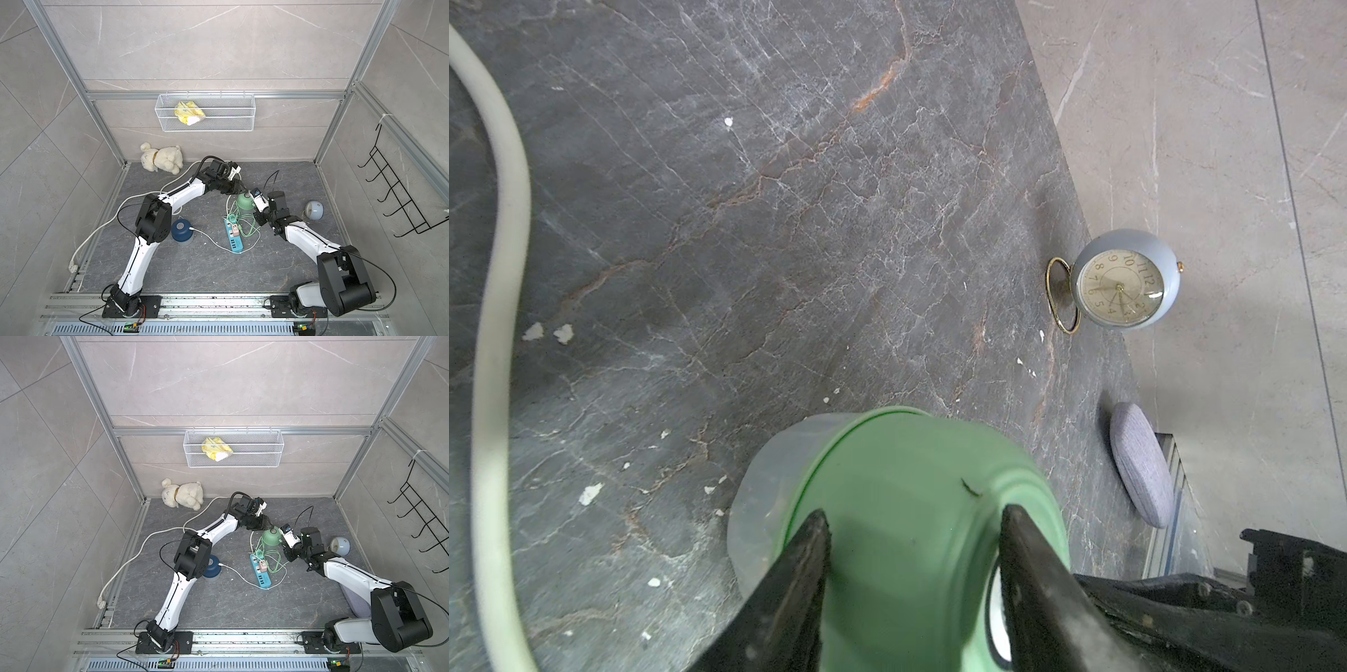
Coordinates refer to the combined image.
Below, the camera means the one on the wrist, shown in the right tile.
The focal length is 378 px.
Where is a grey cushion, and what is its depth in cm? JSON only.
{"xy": [1141, 465], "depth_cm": 39.9}
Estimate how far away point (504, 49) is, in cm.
12.5
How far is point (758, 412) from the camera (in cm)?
16.7
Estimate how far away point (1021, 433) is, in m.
0.306
